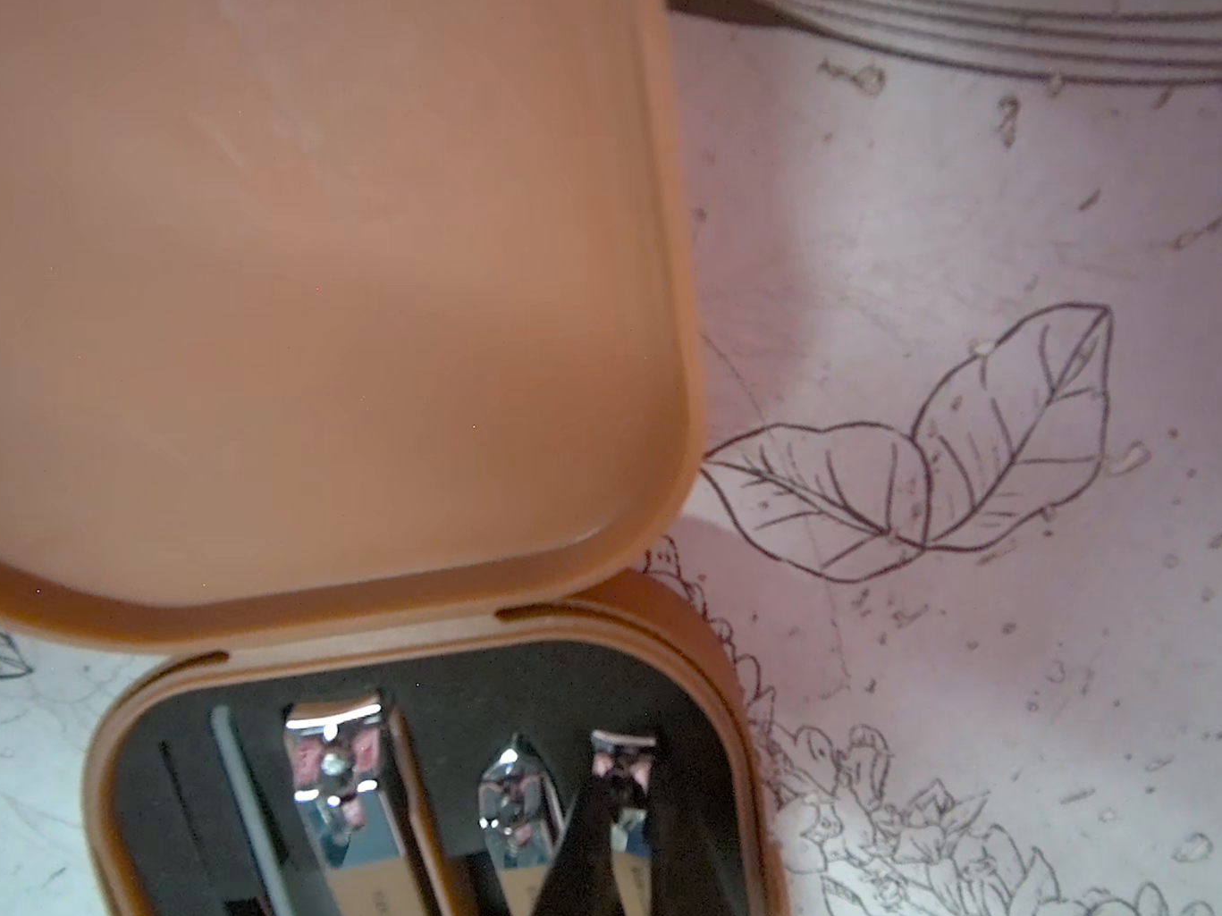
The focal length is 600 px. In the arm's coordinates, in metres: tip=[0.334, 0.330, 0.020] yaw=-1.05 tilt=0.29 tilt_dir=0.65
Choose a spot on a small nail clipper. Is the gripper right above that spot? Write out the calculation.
Small nail clipper: pixel (623, 750)
Going straight down, the gripper lands at: (635, 805)
Error right in the image ≈ -0.002 m
Error up in the image ≈ 0.011 m
Image right, in the arm's axes = (cos(yaw), sin(yaw)) = (cos(-1.05), sin(-1.05)) = (0.498, -0.867)
Image up, in the arm's axes = (-sin(yaw), cos(yaw)) = (0.867, 0.498)
Move = error right * image right + error up * image up = -0.002 * (0.498, -0.867) + 0.011 * (0.867, 0.498) = (0.009, 0.007) m
Goal = tip + move = (0.334, 0.330) + (0.009, 0.007) = (0.343, 0.337) m
Distance to move = sqrt(0.009^2 + 0.007^2) = 0.011 m
Lined up (within 0.02 m)? 0.011 < 0.02, so yes
